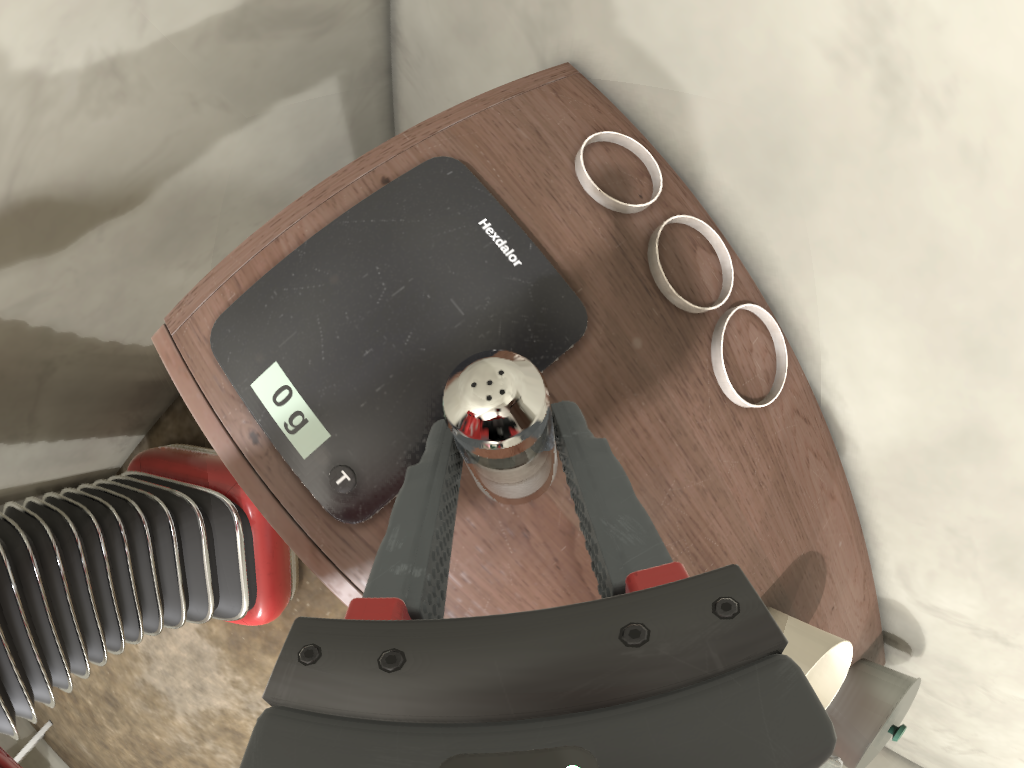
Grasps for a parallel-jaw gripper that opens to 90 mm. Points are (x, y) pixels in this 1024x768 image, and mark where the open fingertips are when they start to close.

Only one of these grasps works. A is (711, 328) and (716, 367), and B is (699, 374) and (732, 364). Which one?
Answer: B

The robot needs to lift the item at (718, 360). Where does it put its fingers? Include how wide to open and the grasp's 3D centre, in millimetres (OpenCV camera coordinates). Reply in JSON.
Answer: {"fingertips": [[694, 371], [734, 354]], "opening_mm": 51, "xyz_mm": [173, -18, 303]}

